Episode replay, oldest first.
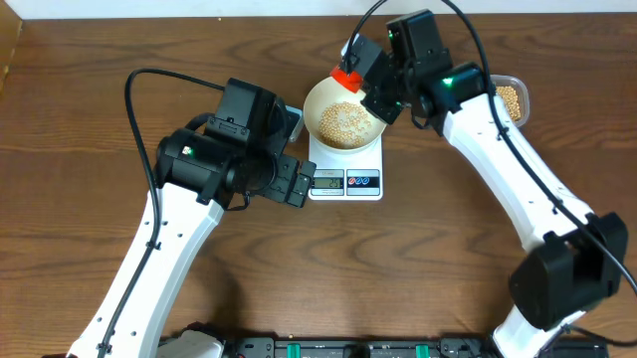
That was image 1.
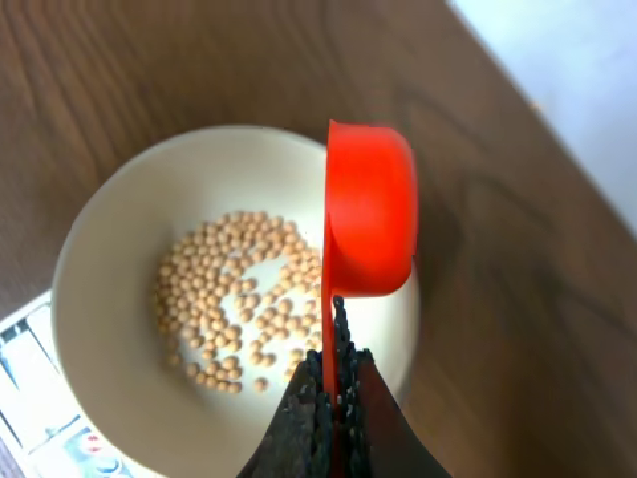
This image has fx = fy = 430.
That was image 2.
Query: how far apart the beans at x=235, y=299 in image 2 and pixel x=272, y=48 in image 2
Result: 210 millimetres
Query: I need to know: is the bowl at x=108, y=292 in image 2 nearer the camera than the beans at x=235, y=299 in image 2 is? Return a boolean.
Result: true
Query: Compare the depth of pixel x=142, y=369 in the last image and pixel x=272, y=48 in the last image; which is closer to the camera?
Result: pixel x=142, y=369 in the last image
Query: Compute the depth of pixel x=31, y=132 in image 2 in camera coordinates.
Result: 295 millimetres
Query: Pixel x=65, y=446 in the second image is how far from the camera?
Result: 247 millimetres
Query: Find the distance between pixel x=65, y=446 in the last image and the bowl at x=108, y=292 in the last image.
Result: 104 millimetres
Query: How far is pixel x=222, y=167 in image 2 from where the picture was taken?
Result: 237 millimetres
